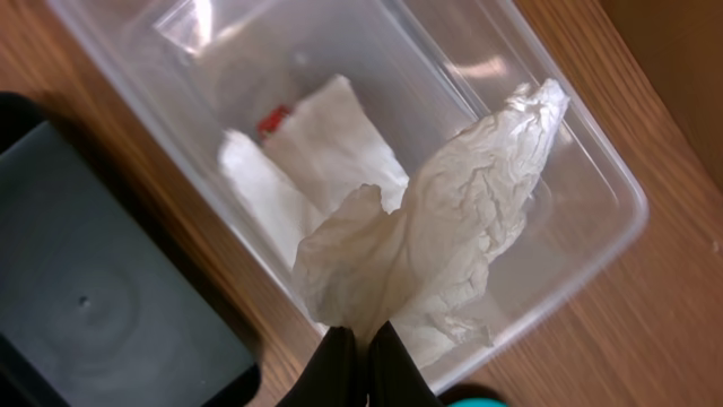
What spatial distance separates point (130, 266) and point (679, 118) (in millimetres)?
468

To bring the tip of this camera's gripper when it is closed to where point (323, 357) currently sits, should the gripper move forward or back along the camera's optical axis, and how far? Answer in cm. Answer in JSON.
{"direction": "back", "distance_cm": 2.6}

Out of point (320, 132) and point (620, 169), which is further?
point (320, 132)

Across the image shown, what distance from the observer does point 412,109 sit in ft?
0.97

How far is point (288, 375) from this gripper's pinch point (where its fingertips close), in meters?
0.24

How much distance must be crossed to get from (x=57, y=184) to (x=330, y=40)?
9.41 inches

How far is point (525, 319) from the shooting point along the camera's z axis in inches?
7.81

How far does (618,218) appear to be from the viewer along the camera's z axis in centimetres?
20.6

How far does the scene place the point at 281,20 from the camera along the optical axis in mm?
287

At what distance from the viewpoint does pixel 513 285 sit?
0.23 metres

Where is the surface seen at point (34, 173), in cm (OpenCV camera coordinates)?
(-25.1, -2.4, 27.7)

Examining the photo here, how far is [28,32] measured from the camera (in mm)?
274

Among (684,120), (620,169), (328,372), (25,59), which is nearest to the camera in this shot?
(328,372)

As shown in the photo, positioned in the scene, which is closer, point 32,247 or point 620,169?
point 620,169

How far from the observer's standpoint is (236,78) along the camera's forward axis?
0.29 meters

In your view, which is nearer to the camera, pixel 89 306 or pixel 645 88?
pixel 89 306

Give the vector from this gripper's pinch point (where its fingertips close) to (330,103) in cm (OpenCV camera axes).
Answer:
(-2.1, -10.1, 14.8)

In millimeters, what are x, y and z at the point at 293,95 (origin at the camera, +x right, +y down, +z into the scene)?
(-55, -86, 290)

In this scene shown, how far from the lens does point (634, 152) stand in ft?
1.02

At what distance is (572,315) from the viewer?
1.031 feet

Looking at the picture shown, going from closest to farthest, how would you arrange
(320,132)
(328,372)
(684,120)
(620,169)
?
(328,372) < (620,169) < (320,132) < (684,120)

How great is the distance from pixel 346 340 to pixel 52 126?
0.32 metres

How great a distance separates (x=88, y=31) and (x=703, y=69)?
403 mm

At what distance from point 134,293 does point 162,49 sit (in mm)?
191

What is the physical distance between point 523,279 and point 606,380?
17.9 cm

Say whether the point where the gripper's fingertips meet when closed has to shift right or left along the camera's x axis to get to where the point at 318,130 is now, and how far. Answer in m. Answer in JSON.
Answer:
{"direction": "left", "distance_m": 0.028}

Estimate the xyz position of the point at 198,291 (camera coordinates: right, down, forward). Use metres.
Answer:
(-0.132, 0.069, 0.291)
